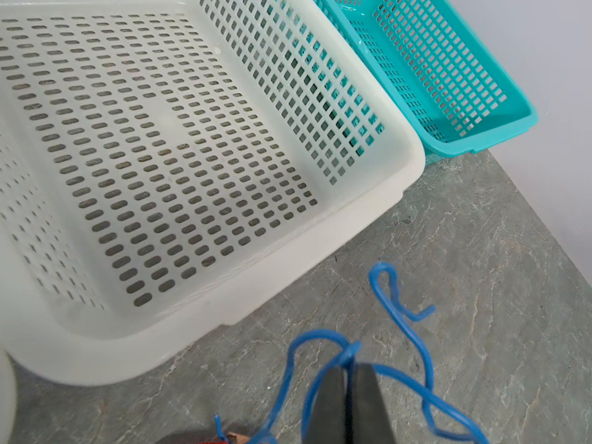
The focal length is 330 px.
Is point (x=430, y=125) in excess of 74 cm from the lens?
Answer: no
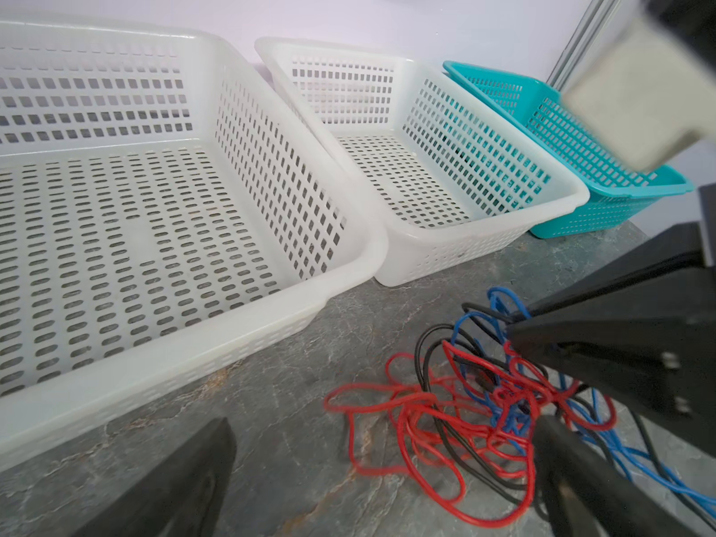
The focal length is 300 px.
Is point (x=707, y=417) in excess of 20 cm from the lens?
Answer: no
